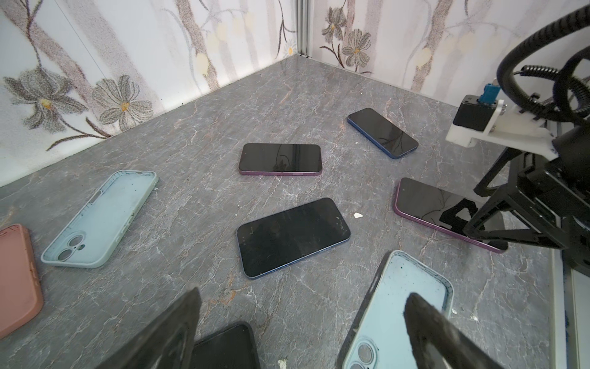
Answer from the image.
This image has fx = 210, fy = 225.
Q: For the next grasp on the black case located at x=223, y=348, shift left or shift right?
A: left
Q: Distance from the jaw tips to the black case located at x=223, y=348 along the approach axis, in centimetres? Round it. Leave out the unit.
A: 5
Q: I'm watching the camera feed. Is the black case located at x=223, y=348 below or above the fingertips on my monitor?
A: below
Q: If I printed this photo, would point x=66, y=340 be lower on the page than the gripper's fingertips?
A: yes
